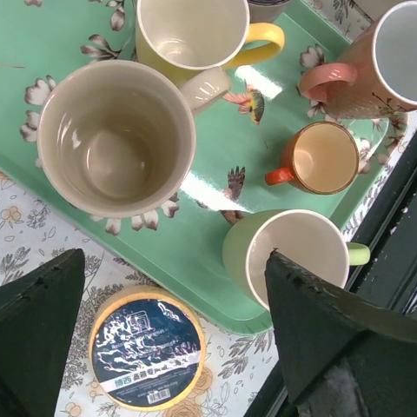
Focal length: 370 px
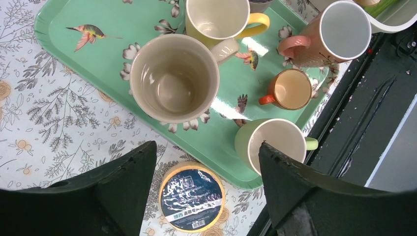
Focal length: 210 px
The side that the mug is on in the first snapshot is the right.
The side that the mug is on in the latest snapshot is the right.
